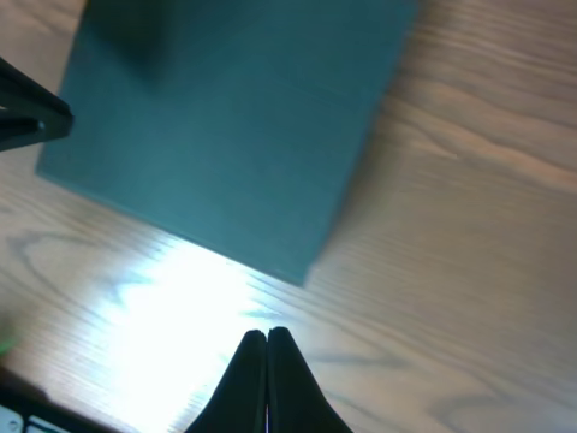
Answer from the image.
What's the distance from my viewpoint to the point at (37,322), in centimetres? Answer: Close to 40.4 cm.
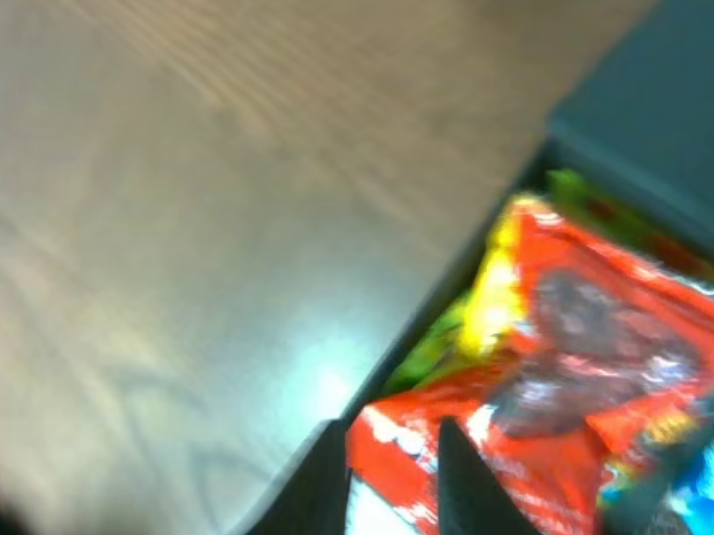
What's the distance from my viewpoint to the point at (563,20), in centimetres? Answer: Close to 29.9 cm.
